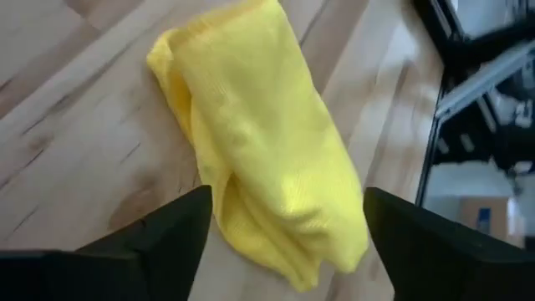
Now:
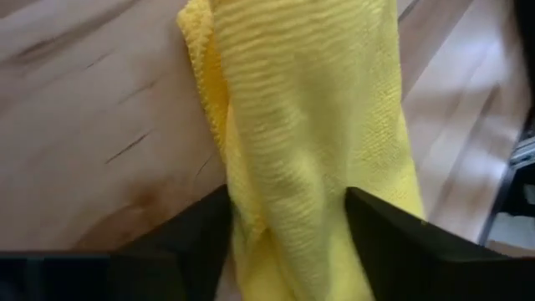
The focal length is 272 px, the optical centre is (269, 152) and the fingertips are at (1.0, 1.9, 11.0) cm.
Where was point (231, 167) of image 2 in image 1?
[199, 149]
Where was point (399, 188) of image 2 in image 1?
[329, 146]
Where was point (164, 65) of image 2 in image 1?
[143, 94]
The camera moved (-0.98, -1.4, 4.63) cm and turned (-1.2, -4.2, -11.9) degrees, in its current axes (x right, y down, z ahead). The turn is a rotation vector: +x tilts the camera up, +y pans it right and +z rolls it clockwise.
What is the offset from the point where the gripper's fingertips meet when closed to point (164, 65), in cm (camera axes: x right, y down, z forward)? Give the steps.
Same point in image 1: (143, 94)
Lens distortion: small, but there's too little parallax to triangulate reliably
Estimated depth ~ 9.0 cm
Right of the camera = (x - centre x) * depth / focal length = (164 - 269) * 9.0 / 272 = -3.5 cm
Down from the camera = (y - centre y) * depth / focal length = (65 - 152) * 9.0 / 272 = -2.9 cm
Offset = (right, down, depth) - fingertips = (-3.5, -2.9, 9.0) - (1.0, 1.9, 11.0) = (-4.5, -4.8, -2.0) cm
Between the fingers? no
